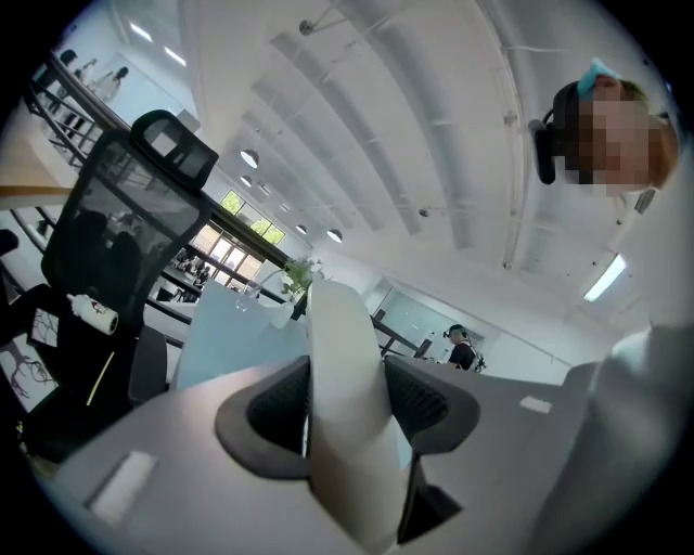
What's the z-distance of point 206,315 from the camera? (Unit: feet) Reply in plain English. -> From the viewpoint of this photo, point 206,315 is 1.2 ft away.
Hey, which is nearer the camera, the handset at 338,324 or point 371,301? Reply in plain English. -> Of the handset at 338,324 and point 371,301, the camera is closer to the handset at 338,324.
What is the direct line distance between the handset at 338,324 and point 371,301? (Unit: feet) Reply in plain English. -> The straight-line distance between the handset at 338,324 and point 371,301 is 16.1 ft.
